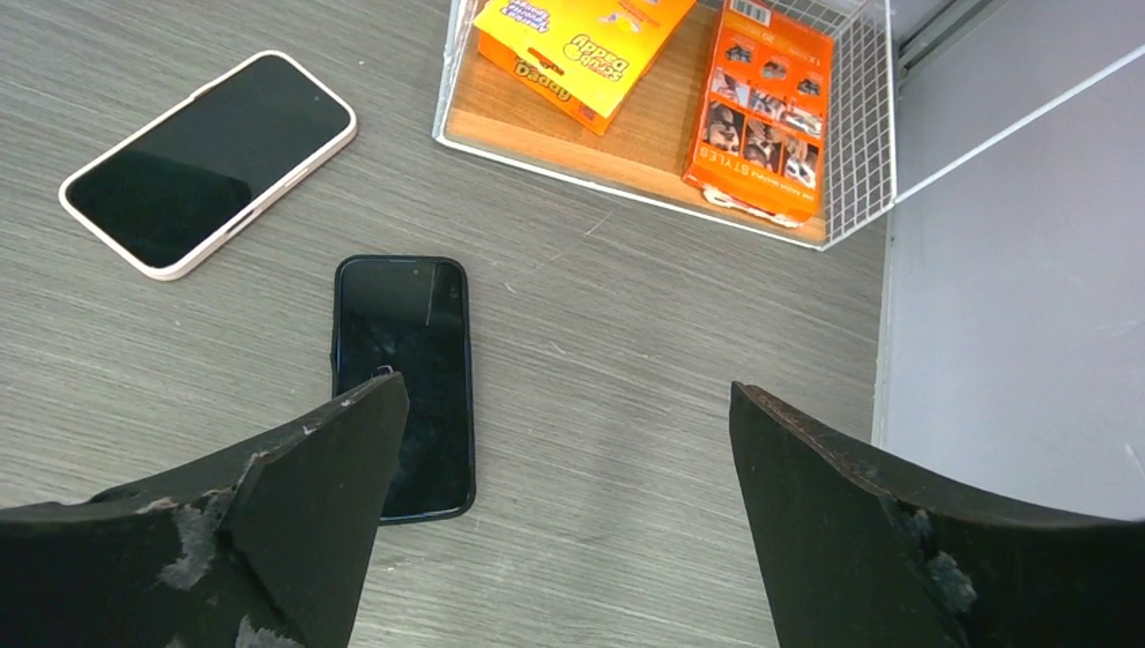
Quick check: width of the phone seen at x=169, y=195 (m)? Just the number.
=> 0.082
Please, the length of the phone seen at x=169, y=195 (m)? Just the number.
=> 0.151
Distance of the phone seen at x=169, y=195 from the lens (m)? Just the number.
=> 0.321
